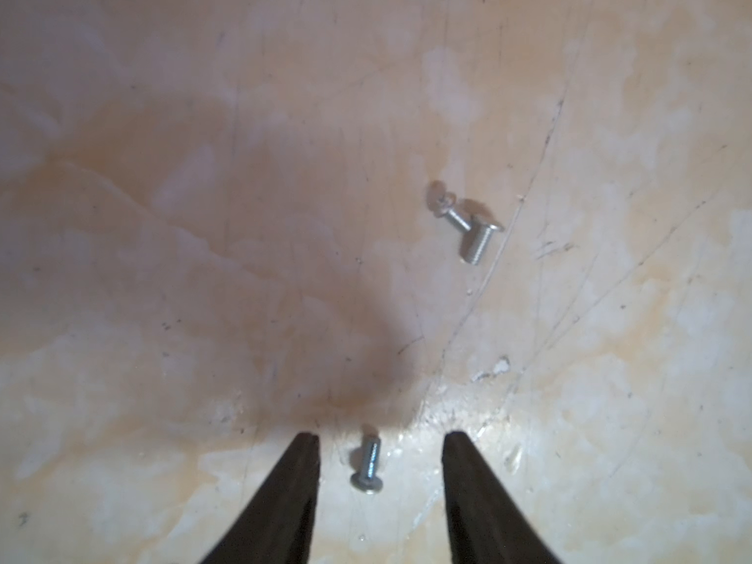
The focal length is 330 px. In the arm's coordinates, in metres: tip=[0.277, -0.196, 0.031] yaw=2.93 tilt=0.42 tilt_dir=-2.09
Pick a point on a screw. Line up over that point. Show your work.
Screw: pixel (367, 483)
Spot straight below the gripper: (369, 411)
Error right in the picture ≈ -0.001 m
Error up in the picture ≈ -0.026 m
Picture right, in the arm's axes = (cos(yaw), sin(yaw)) = (cos(2.93), sin(2.93)) = (-0.978, 0.210)
Picture up, in the arm's axes = (-sin(yaw), cos(yaw)) = (-0.210, -0.978)
Move = error right · picture right + error up · picture up = -0.001 · (-0.978, 0.210) + (-0.026) · (-0.210, -0.978) = (0.006, 0.025) m
Target = tip + move = (0.277, -0.196) + (0.006, 0.025) = (0.283, -0.171) m
Length of the move = √(0.006² + 0.025²) = 0.026 m
Lined up before moving (within 0.02 m)? 0.026 ≥ 0.02, so no
